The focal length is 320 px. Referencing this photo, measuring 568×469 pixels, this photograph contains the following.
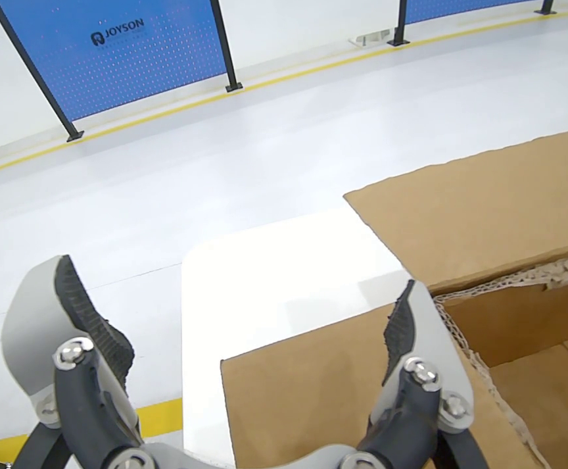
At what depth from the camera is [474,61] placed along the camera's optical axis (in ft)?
7.93

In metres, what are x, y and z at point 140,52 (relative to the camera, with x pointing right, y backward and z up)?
(-1.046, -2.280, 1.338)

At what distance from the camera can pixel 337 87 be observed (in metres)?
2.35

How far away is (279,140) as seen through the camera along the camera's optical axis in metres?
1.94

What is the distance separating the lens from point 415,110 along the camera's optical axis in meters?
2.00

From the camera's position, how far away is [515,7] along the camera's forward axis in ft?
9.63

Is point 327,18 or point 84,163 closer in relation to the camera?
point 84,163

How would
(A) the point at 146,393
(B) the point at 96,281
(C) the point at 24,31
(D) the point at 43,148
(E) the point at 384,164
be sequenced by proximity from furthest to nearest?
(D) the point at 43,148
(C) the point at 24,31
(E) the point at 384,164
(B) the point at 96,281
(A) the point at 146,393

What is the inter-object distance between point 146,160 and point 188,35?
104.6cm

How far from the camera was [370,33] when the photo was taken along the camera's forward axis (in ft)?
8.97

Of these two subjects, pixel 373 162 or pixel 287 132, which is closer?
pixel 373 162

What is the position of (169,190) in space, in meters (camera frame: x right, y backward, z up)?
(-0.637, -1.722, 0.248)

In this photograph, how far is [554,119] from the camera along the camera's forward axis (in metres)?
1.79

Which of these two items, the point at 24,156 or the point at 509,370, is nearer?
the point at 509,370

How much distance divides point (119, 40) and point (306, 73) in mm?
1413

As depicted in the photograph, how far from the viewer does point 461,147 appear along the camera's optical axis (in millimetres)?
1685

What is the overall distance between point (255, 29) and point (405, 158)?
161.7cm

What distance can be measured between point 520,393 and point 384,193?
0.715 feet

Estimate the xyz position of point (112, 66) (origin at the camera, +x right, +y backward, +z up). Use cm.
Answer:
(-126.7, -227.1, 125.0)

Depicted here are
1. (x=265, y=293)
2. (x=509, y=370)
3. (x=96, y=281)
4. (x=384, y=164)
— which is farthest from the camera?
(x=384, y=164)

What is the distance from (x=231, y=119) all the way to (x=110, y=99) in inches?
40.86

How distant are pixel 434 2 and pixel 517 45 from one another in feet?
2.32

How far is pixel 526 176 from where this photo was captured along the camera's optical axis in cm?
24.3
